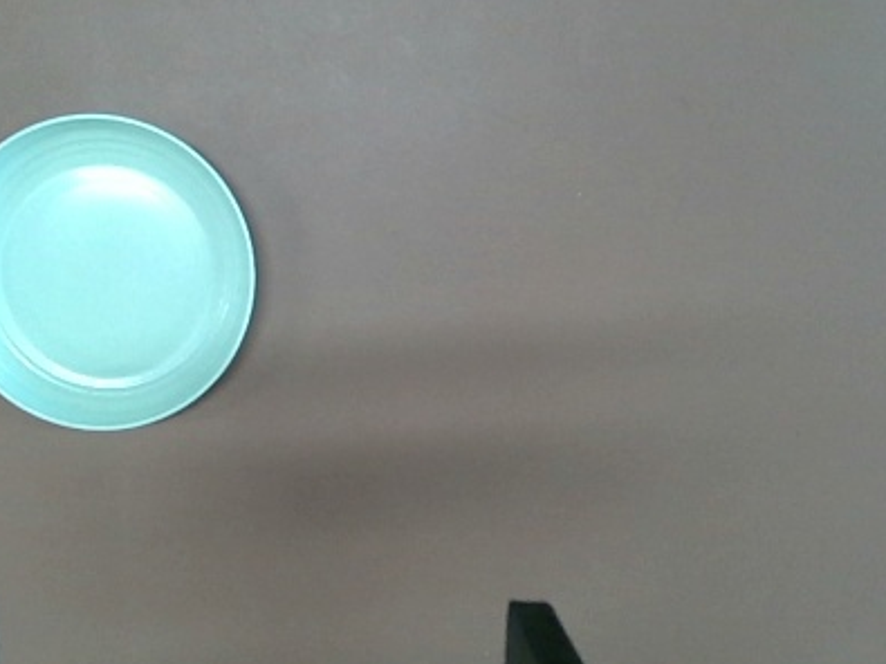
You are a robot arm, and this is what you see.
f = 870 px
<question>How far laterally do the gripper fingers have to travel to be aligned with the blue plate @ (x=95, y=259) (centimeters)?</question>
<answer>Left by 12.9 cm</answer>
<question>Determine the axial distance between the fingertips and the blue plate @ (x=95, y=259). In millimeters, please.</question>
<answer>408 mm</answer>
